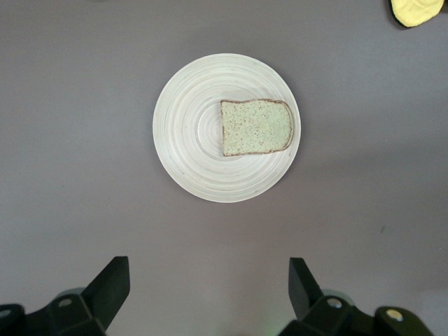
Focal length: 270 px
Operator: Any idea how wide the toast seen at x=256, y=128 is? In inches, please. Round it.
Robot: 6 inches
